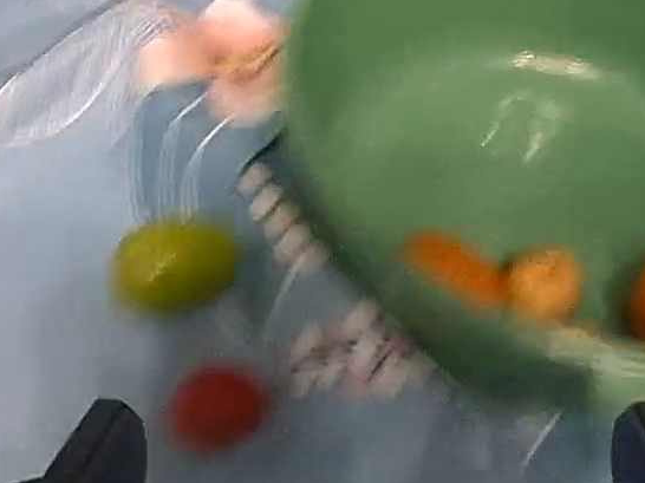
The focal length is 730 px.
Q: A vertical line starts at the photo's centre and slides sideways. To reach a side edge without ever crossing the green fruit at (171, 267), which way should it slide, right or left? Format: JSON
A: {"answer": "right"}
Q: Which side should I shove the green bowl at (513, 80) from, right or left, so it slides out of the frame across the closer side edge? Format: JSON
A: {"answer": "left"}
